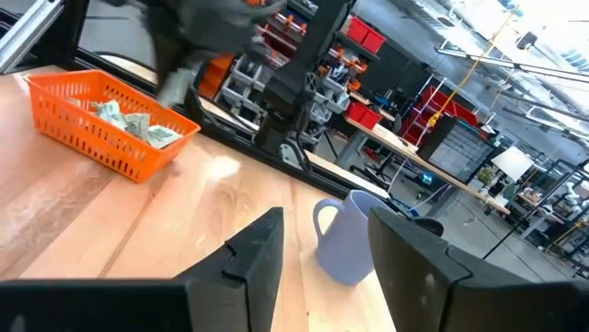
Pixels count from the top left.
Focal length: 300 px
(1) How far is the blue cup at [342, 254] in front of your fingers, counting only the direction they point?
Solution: 8.2 in
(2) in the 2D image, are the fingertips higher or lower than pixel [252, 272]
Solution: higher
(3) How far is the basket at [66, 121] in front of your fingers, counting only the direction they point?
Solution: 8.1 in
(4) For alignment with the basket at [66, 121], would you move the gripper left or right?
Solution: left
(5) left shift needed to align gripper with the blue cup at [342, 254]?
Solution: nope
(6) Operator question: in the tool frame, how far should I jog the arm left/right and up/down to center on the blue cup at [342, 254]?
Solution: right: 1.8 in, down: 6.7 in
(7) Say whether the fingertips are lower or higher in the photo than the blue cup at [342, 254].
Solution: higher
